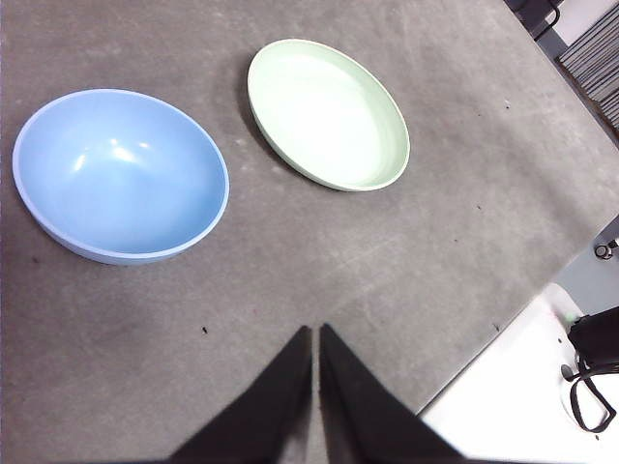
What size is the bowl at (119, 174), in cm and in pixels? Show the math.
Real size ≈ 13.3 cm
Edges: (48, 104), (190, 246)
Size in the image = √((190 - 48)² + (246 - 104)²) = 201 px
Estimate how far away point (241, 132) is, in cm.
43.6
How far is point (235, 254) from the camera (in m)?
0.371
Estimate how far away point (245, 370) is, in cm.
33.1
